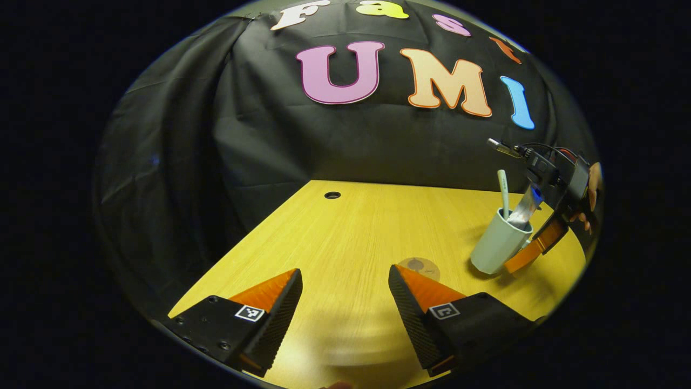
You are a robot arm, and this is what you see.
Between the coaster at 420,265 and the point at 456,104, the nearer to the camera turns out to be the coaster at 420,265.
The segment joining the point at 456,104 and the coaster at 420,265 has a length of 58.2 centimetres.
The picture puts the point at 219,246 at a depth of 58.3 centimetres.
Between the point at 469,232 and the point at 259,142, the lens is nearest to the point at 469,232.
The camera's distance to the point at 463,186 comes out to 57.3 centimetres.
From the lens, the point at 432,207 is about 47.0 centimetres away.
